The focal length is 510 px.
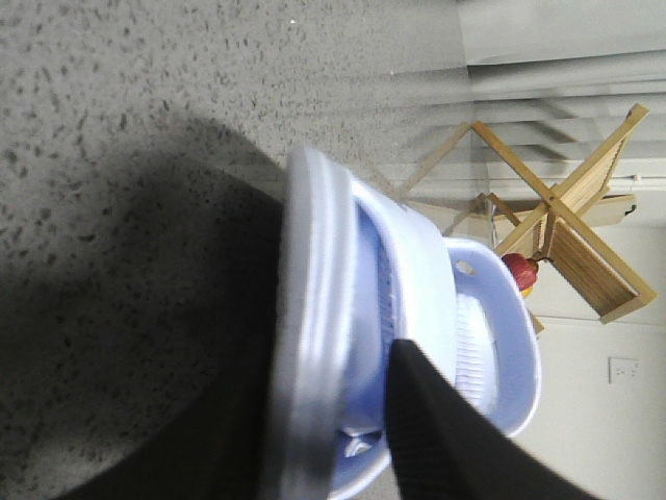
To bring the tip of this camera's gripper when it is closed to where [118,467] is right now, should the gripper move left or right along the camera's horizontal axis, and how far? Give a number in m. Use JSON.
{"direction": "left", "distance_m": 0.027}

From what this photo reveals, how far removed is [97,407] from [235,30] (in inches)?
4.88

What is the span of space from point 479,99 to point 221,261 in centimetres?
92.4

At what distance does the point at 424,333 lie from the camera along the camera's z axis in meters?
0.145

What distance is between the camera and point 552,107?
3.243ft

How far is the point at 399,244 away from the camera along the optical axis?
0.145 metres

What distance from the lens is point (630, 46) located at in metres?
0.741

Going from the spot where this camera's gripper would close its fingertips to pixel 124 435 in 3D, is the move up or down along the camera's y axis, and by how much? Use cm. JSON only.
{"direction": "down", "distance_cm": 1.9}

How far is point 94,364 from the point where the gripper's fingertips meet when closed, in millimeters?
56

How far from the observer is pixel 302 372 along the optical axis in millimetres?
97

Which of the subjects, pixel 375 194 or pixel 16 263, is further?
pixel 375 194

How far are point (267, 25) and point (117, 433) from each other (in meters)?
0.148

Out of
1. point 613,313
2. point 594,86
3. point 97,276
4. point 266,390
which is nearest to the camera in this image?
point 266,390

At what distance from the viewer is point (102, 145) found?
12.2cm

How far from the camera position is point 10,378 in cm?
10.2

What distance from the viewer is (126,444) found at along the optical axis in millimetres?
132

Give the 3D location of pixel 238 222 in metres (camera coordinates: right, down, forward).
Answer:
(-0.034, -0.002, 0.181)

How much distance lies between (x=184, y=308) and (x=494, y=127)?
1.041m

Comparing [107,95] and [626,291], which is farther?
[626,291]

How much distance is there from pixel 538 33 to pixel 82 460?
775 mm

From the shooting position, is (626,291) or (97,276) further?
(626,291)

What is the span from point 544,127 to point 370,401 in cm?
105.4

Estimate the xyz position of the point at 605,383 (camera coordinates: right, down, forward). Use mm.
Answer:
(881, 502, 1682)

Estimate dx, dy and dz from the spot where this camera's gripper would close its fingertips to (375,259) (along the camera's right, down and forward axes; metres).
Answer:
(0.012, -0.024, 0.029)

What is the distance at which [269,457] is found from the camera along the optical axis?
0.317ft

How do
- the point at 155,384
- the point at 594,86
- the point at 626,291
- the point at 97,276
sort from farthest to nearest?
1. the point at 594,86
2. the point at 626,291
3. the point at 155,384
4. the point at 97,276

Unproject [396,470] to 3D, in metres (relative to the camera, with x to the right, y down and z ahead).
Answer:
(0.012, 0.047, 0.101)
